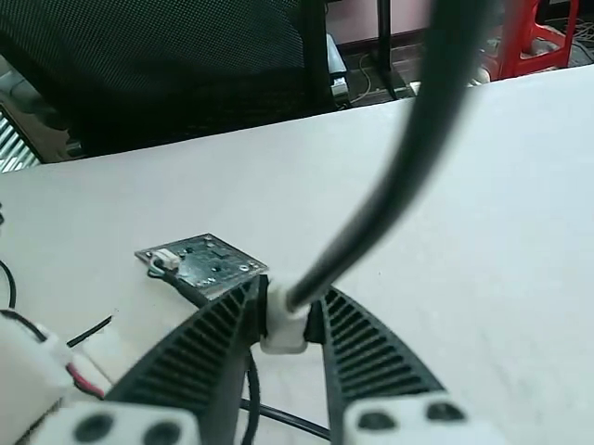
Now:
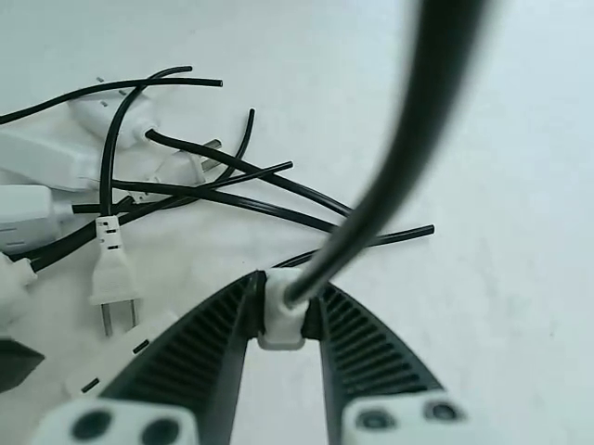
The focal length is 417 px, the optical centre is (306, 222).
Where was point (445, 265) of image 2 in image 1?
[453, 365]
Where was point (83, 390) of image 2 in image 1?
out of view
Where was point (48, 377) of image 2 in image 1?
out of view
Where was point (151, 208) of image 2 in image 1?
hidden
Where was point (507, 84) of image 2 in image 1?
[463, 190]
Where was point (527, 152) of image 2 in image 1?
[497, 243]
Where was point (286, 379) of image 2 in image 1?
out of view
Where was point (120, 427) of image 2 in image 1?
on the gripper
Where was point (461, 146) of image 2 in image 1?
[438, 253]
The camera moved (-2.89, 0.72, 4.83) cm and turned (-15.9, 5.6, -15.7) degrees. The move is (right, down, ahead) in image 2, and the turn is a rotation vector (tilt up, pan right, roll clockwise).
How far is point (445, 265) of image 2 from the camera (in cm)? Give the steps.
Same point in image 1: (453, 365)
Lens distortion: small
With the camera's turn undone = (453, 365) rotated by (15.9, -5.6, 15.7) degrees = (376, 269)
Disparity in x = 376 - 445 = -69 px
Pixels from centre = 376 - 306 = 70 px
Depth = (focal length * move right - pixels from centre * move ahead) / disparity = (417 * (-2.89) - 70 * 4.83) / (-69) = (-1205.13 - 338.1) / (-69) = -1543.23 / (-69) = 22.4 cm
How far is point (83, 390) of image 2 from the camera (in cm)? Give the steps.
Same point in image 1: out of view, so can't triangulate
Depth: about 17.6 cm
